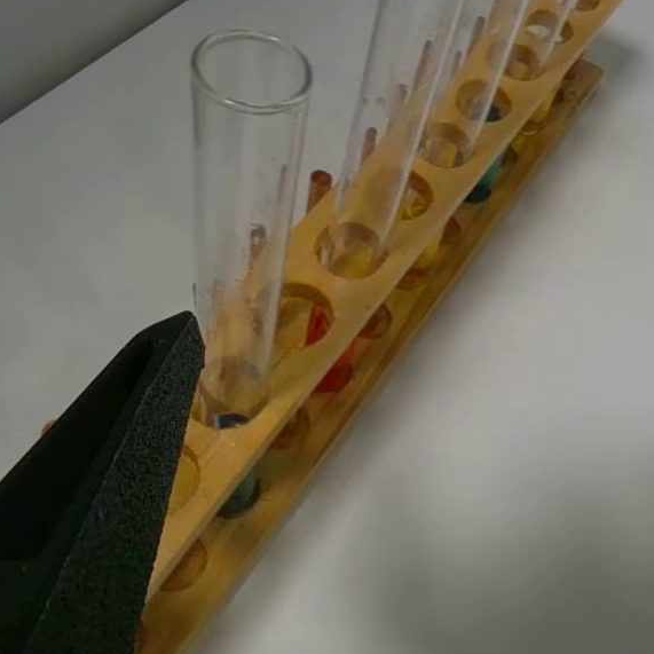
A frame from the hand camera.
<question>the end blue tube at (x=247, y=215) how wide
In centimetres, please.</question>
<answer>1.8</answer>
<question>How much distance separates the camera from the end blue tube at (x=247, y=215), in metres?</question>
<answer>0.134</answer>
